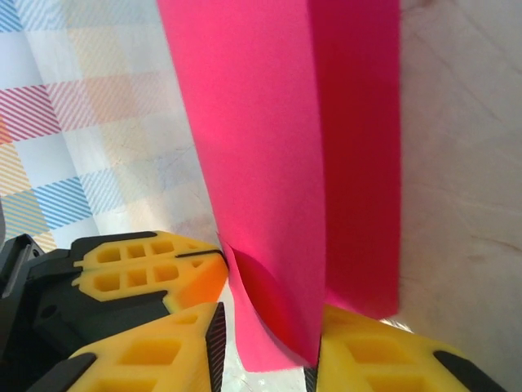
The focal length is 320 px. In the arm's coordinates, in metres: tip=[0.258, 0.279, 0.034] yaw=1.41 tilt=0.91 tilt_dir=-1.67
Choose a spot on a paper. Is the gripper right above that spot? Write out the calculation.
Paper: at (269, 164)
Where the gripper would land: (290, 299)
Gap right in the image ≈ -0.017 m
Gap up in the image ≈ 0.038 m
Image right, in the arm's axes = (cos(yaw), sin(yaw)) = (cos(1.41), sin(1.41)) = (0.160, 0.987)
Image up, in the arm's axes = (-sin(yaw), cos(yaw)) = (-0.987, 0.160)
Move = gap right · image right + gap up · image up = -0.017 · (0.160, 0.987) + 0.038 · (-0.987, 0.160) = (-0.040, -0.011) m
Target = tip + move = (0.258, 0.279) + (-0.040, -0.011) = (0.218, 0.268) m
Distance to move = √((-0.040)² + (-0.011)²) = 0.041 m
Lined up (within 0.02 m)? 0.041 ≥ 0.02, so no
